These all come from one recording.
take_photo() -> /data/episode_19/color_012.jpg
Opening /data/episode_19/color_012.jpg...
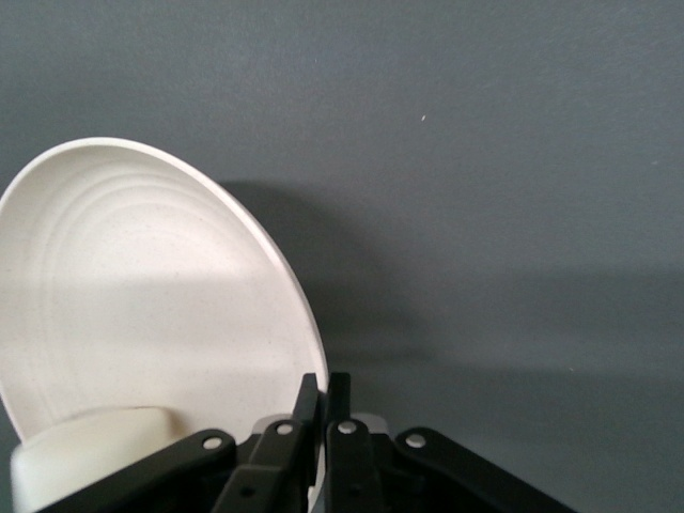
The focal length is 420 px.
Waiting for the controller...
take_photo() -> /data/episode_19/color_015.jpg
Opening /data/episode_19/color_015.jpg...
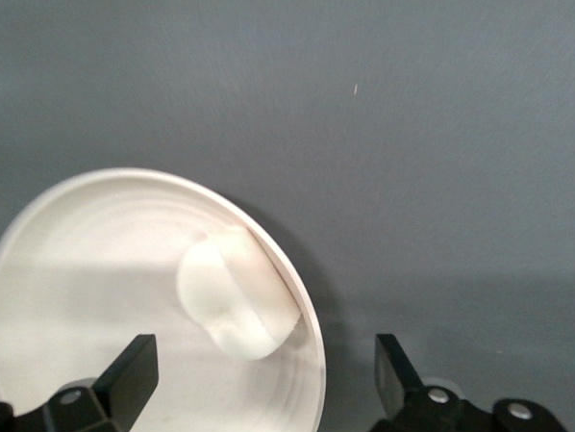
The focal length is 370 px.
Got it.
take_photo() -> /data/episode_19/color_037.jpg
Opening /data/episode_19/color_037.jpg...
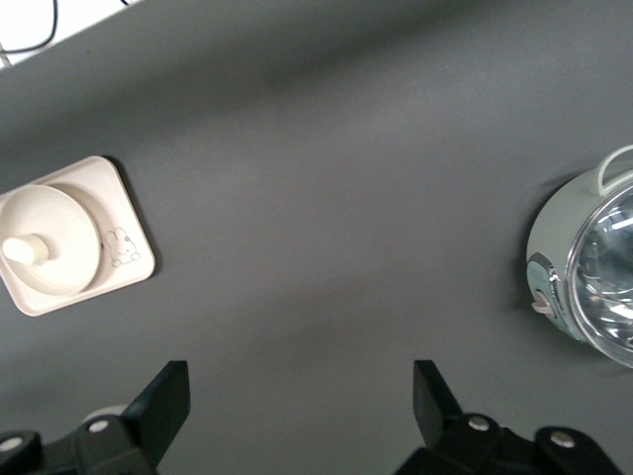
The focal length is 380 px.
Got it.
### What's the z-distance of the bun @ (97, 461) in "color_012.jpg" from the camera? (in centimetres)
Around 18.6 centimetres

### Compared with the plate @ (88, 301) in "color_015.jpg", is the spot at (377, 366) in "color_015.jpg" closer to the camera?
Yes

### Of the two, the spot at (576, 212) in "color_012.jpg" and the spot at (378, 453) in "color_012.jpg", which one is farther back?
The spot at (576, 212) in "color_012.jpg"

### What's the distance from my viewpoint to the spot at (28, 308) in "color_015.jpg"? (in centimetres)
Around 21.6 centimetres

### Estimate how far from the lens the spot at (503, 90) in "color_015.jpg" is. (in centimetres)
Around 17.8 centimetres

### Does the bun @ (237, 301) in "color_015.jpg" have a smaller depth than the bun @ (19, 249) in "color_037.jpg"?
Yes

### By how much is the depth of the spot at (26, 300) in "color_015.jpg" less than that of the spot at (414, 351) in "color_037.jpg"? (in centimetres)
41.7 centimetres

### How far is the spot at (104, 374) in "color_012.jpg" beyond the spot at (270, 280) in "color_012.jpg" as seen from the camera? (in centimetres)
Around 3.5 centimetres

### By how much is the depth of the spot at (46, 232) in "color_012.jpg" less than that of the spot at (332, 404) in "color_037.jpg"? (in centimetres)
49.7 centimetres

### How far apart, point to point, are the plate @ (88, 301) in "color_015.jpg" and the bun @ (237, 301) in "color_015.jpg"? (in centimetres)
Around 9.3 centimetres

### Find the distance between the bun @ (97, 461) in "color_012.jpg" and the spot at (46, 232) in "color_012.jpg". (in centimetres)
Around 10.5 centimetres

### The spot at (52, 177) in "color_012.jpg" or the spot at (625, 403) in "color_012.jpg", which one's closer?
The spot at (52, 177) in "color_012.jpg"

